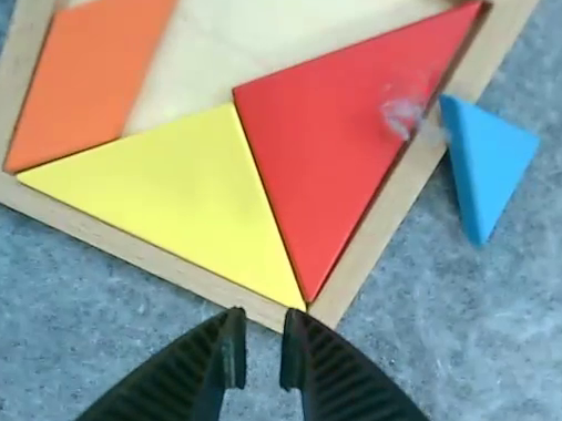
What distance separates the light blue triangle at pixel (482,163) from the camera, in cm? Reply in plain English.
The distance from the camera to the light blue triangle at pixel (482,163) is 13.7 centimeters.
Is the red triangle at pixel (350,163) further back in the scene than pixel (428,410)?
No.
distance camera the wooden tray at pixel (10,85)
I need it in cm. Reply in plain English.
The estimated depth of the wooden tray at pixel (10,85) from the camera is 13.9 centimeters.
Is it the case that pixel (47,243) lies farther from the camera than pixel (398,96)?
Yes.
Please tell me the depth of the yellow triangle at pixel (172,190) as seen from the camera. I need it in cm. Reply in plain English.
The depth at the yellow triangle at pixel (172,190) is 14.5 centimeters.
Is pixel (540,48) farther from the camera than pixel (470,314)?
No.
